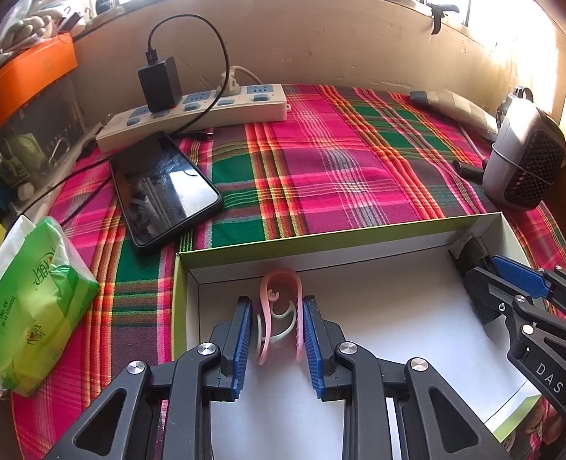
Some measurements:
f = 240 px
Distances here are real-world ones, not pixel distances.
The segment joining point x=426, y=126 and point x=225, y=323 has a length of 0.372 meters.
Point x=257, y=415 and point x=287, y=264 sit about 0.085 meters from each other.
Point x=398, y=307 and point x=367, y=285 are 0.025 meters apart.
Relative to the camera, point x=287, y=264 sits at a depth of 0.132 meters.
